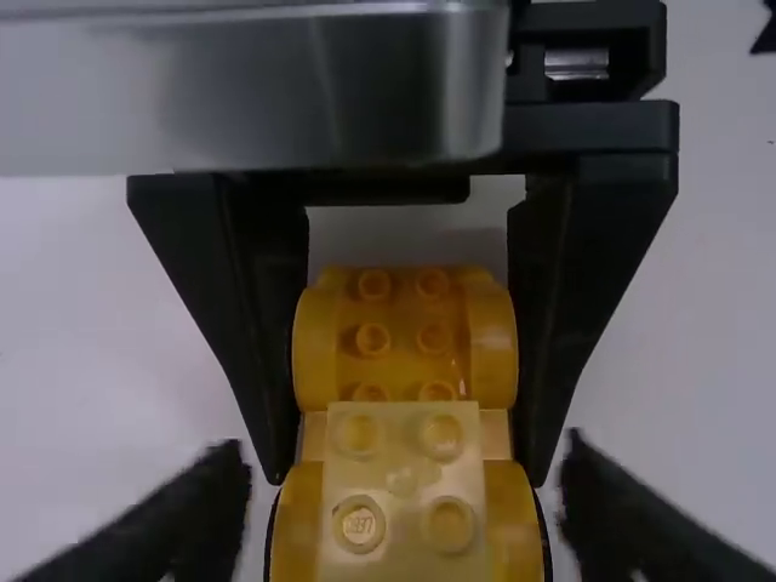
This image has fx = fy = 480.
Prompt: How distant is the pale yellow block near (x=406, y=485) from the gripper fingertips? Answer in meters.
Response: The gap is 0.004 meters.

